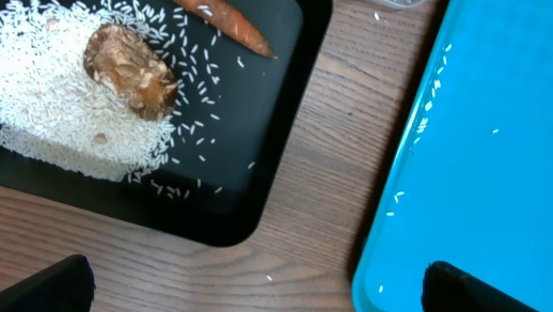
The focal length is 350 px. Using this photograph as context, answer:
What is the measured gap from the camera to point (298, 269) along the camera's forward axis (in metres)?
0.286

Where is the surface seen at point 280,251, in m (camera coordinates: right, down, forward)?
(0.003, 0.077, 0.281)

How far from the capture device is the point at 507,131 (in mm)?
282

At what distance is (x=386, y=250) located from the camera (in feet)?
0.949

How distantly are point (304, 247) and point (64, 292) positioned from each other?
22.0 centimetres

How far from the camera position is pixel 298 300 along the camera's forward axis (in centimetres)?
29.2

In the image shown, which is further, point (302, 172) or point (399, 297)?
point (399, 297)

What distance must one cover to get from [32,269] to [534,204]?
40.9 centimetres

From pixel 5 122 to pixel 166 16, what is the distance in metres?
0.137

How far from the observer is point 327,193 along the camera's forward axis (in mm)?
277

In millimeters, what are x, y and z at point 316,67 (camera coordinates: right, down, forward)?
(29, -65, 258)

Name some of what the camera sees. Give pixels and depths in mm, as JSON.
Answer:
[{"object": "teal tray", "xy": [493, 151], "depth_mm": 284}, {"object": "black tray", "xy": [269, 87], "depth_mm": 253}]

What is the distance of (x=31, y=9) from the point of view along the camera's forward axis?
0.734ft

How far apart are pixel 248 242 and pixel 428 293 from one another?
19.3cm

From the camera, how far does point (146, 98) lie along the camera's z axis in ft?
0.742

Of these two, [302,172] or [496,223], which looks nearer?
[302,172]

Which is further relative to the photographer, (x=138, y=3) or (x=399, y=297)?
(x=399, y=297)

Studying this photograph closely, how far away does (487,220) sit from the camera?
295 mm
